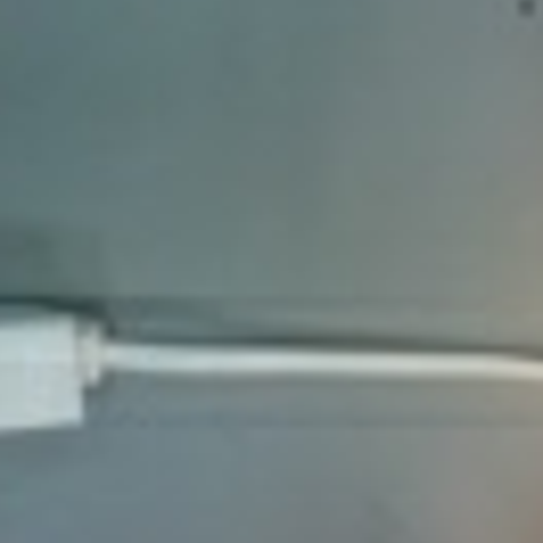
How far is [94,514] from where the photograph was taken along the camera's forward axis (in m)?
0.36

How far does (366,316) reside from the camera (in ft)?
1.12

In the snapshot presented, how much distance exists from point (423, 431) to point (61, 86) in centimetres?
13.8

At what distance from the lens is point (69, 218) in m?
0.33

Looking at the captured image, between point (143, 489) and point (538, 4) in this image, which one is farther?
point (143, 489)

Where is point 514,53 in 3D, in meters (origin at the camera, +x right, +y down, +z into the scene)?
(0.061, -0.055, 0.316)

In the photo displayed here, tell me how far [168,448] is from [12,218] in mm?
80

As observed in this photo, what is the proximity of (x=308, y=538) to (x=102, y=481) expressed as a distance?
0.06m

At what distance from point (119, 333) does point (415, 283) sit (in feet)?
0.27

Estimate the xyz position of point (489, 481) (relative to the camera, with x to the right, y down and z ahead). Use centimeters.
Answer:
(6.3, 6.1, 35.8)

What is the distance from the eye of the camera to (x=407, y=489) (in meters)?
0.36

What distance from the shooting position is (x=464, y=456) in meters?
0.36

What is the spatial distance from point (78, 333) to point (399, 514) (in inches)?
4.31

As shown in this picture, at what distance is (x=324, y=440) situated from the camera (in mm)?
355

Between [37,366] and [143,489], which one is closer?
[37,366]

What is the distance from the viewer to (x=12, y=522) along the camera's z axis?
367 millimetres

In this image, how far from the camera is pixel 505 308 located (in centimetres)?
33.9

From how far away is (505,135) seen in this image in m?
0.32

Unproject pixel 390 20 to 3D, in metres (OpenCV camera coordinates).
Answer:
(0.030, -0.063, 0.314)

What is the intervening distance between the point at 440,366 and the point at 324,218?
0.174 ft
